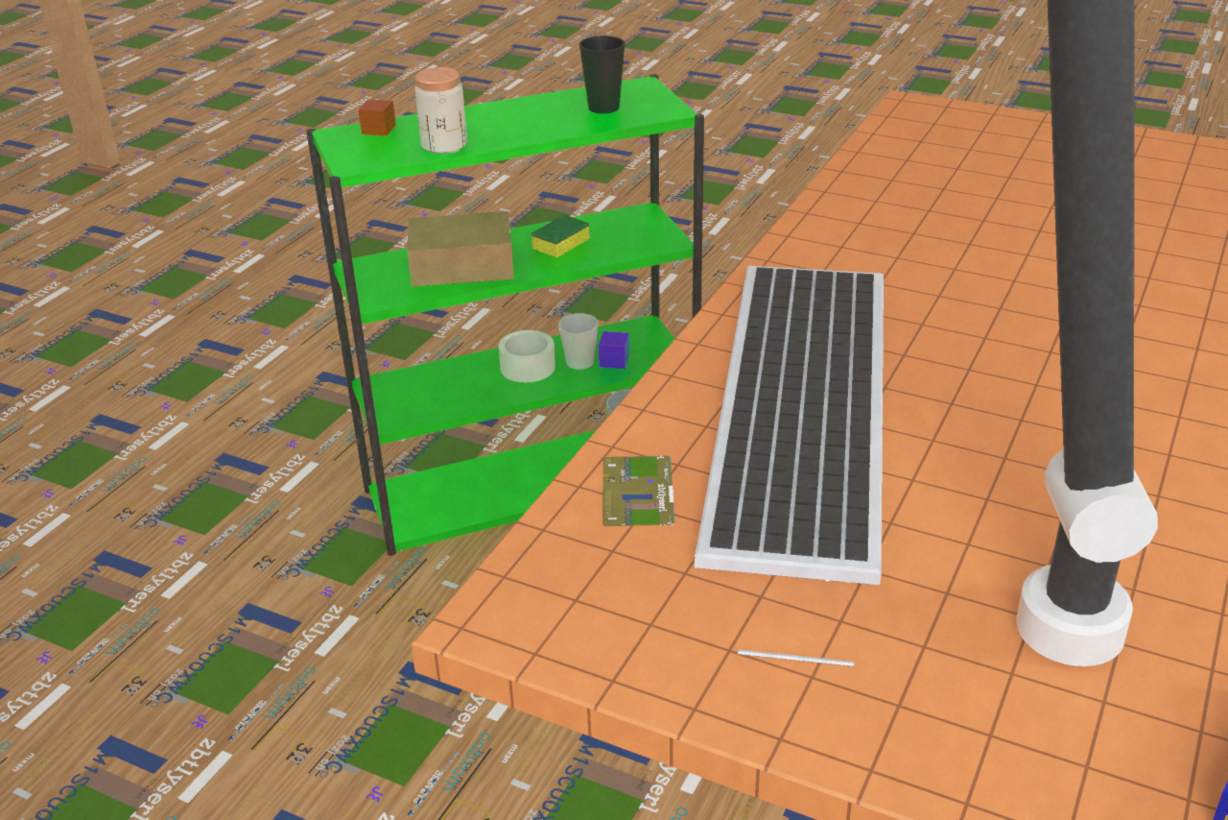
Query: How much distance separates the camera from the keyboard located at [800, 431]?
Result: Roughly 1.07 meters from the viewpoint.
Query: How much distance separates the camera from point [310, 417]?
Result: Roughly 2.74 meters from the viewpoint.
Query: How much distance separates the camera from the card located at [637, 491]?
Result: Roughly 1.04 meters from the viewpoint.
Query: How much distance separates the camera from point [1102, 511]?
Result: Roughly 0.80 meters from the viewpoint.
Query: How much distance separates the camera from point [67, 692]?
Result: Roughly 2.12 meters from the viewpoint.
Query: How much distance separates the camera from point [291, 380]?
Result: Roughly 2.85 meters from the viewpoint.
